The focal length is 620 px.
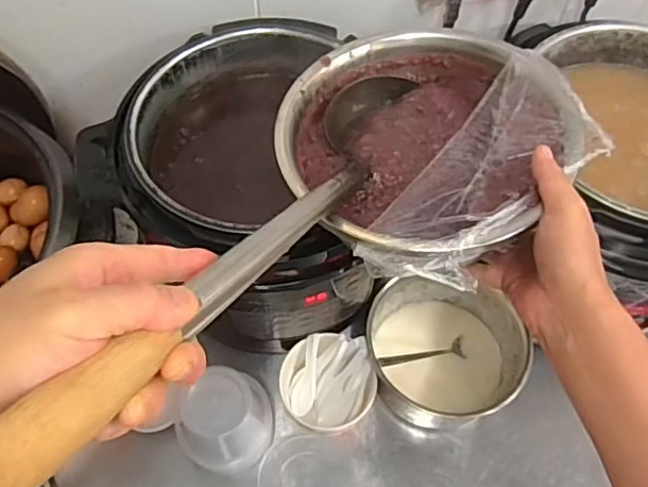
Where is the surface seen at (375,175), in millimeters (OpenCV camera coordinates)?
(44, -58, 531)

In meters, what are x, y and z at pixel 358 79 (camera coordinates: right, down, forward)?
(0.034, -0.162, 0.606)

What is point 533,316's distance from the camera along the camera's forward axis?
1.530 ft

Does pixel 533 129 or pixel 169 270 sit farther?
pixel 533 129

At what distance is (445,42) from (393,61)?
5.5cm

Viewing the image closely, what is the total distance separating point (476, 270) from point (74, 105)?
0.684m

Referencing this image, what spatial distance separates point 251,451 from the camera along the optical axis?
2.509 ft

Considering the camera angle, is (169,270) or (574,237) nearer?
(169,270)

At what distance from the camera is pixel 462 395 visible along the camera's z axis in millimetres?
821

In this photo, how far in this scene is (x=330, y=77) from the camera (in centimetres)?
59.0

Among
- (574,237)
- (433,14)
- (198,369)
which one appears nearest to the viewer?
(198,369)

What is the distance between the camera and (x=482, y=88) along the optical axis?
579mm

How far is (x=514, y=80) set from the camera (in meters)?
0.557

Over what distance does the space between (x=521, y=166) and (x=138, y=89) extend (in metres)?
0.440

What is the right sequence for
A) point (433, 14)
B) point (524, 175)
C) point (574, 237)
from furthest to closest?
point (433, 14) > point (524, 175) > point (574, 237)

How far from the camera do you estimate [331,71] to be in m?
0.589

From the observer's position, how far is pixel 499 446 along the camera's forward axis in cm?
82.8

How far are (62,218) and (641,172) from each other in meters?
0.664

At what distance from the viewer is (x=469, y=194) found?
49.2 centimetres

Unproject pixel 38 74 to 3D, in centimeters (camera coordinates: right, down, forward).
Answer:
(-41.9, -24.7, 88.5)

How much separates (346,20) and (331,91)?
0.777 feet

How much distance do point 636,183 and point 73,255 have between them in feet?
2.103

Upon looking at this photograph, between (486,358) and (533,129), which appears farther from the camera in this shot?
(486,358)
